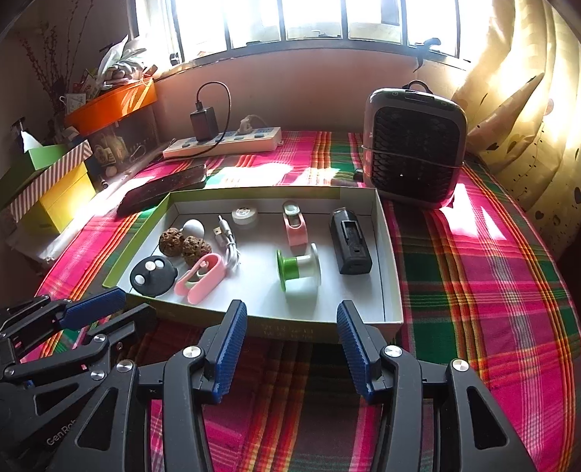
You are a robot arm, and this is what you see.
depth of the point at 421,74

378 mm

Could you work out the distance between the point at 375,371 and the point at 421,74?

578 mm

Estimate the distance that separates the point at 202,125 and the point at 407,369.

492 mm

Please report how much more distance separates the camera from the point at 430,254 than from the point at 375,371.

137 mm

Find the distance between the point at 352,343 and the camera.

86 mm

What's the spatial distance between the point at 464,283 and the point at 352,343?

162 mm

